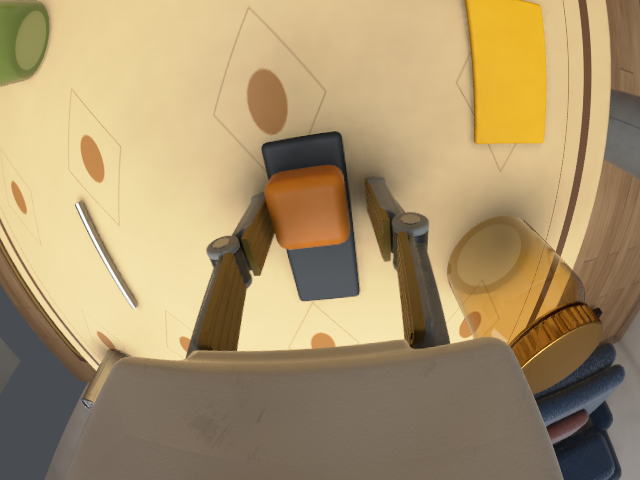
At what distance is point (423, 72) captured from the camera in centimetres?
14.0

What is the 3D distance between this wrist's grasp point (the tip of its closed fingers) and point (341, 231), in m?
0.020

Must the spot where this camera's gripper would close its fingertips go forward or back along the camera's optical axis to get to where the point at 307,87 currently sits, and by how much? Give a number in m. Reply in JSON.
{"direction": "back", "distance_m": 0.023}

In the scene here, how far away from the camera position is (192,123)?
0.159m

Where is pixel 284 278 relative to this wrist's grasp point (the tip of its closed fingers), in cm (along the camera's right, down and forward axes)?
(-2.7, 4.6, 5.1)

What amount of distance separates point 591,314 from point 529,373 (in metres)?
0.047

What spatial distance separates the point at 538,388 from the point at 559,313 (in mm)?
62

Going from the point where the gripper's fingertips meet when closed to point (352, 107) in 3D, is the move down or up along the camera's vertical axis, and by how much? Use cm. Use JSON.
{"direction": "up", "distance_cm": 6.1}

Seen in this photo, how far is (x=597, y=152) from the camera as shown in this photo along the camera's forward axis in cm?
15.1

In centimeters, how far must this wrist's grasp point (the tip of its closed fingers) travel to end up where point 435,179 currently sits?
8.0

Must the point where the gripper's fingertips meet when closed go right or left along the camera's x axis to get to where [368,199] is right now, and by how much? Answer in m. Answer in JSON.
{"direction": "right", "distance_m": 0.029}

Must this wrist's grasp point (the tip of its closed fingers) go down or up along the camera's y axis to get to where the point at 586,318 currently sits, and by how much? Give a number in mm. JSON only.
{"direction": "down", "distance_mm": 57}

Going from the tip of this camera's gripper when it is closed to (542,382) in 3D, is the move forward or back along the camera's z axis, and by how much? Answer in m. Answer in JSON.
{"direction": "back", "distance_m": 0.047}

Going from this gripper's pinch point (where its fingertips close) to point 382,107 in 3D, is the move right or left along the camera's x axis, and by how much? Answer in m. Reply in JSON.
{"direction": "right", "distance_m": 0.037}

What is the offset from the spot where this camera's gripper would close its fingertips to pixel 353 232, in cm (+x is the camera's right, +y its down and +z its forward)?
(2.3, 1.1, 2.4)

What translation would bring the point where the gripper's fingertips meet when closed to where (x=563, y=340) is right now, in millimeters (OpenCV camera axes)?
(123, 66, -71)

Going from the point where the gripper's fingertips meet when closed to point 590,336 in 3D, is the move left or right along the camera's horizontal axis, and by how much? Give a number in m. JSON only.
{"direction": "right", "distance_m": 0.151}

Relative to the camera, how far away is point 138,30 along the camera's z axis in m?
0.123

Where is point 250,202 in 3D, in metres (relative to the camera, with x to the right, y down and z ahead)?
(-0.047, -0.025, 0.189)

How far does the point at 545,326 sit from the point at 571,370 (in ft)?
0.209
